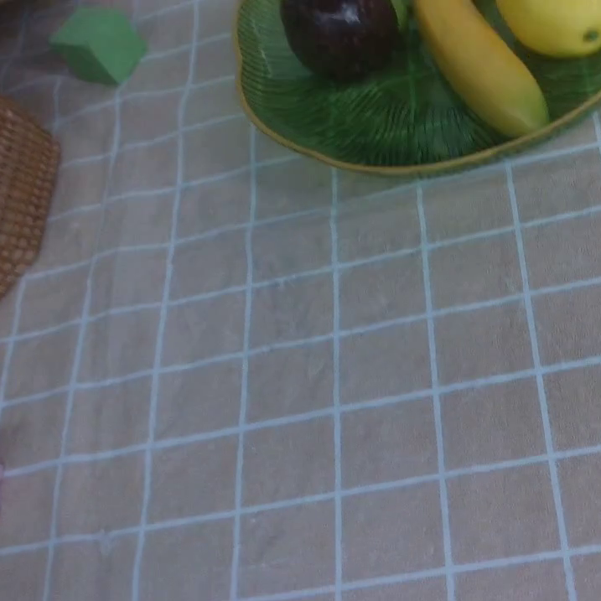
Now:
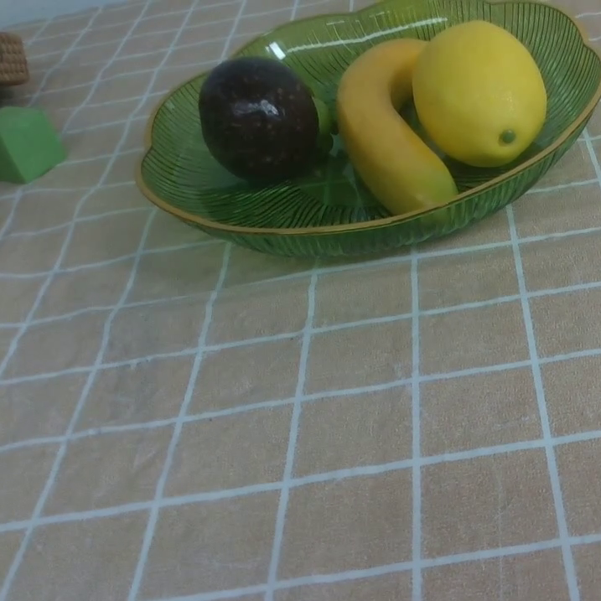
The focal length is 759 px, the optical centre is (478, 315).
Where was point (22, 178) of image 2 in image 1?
[114, 80]
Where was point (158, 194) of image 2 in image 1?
[266, 118]
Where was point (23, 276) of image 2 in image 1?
[154, 192]
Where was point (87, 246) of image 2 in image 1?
[202, 157]
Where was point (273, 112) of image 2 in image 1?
[356, 22]
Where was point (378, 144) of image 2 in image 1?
[464, 51]
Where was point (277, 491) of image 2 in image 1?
[429, 397]
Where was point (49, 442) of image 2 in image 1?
[232, 358]
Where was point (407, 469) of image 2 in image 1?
[532, 377]
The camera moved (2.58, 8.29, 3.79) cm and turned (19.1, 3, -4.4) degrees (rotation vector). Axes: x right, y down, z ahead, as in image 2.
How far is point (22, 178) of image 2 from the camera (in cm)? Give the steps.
In image 1: (114, 80)
Lens distortion: small
Without the rotation = (114, 80) rotated by (-19.1, -3, 4.4) degrees = (93, 310)
Shift in y = 310 - 178 = 132 px
Pixels from centre = 310 - 315 = -5 px
Depth = (focal length · move down - pixels from centre · move ahead) / shift = (759 · 8.29 - (-5) · 3.79) / 132 = (6292.11 - (-18.95)) / 132 = 6311.06 / 132 = 47.8 cm
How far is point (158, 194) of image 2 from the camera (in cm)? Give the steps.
In image 1: (266, 118)
Lens distortion: small
Without the rotation = (266, 118) rotated by (-19.1, -3, 4.4) degrees = (236, 357)
Shift in y = 357 - 194 = 163 px
Pixels from centre = 357 - 315 = 42 px
Depth = (focal length · move down - pixels from centre · move ahead) / shift = (759 · 8.29 - 42 · 3.79) / 163 = (6292.11 - 159.18) / 163 = 6132.93 / 163 = 37.6 cm
